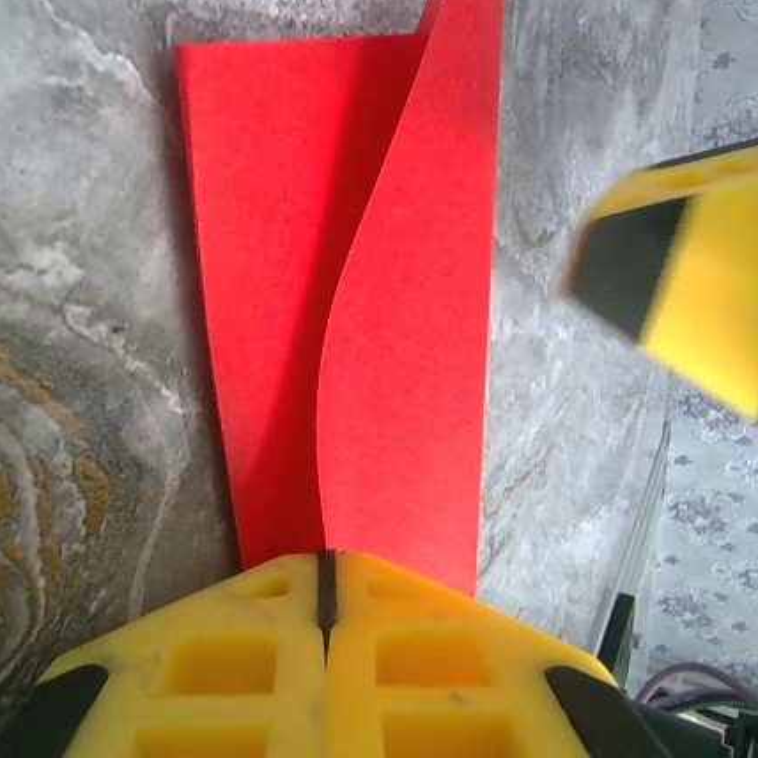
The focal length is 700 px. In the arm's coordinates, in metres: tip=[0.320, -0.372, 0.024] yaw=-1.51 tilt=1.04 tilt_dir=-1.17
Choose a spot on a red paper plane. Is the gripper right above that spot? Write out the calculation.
Red paper plane: at (404, 351)
Where the gripper would land: (264, 575)
Offset right in the picture ≈ 0.023 m
Offset up in the picture ≈ 0.030 m
Picture right, in the arm's axes = (cos(yaw), sin(yaw)) = (cos(-1.51), sin(-1.51)) = (0.061, -0.998)
Picture up, in the arm's axes = (-sin(yaw), cos(yaw)) = (0.998, 0.061)
Move = offset right · picture right + offset up · picture up = 0.023 · (0.061, -0.998) + 0.030 · (0.998, 0.061) = (0.031, -0.021) m
New position = tip + move = (0.320, -0.372) + (0.031, -0.021) = (0.351, -0.393) m
Length of the move = √(0.031² + (-0.021)²) = 0.037 m
Lined up (within 0.02 m)? 0.037 ≥ 0.02, so no
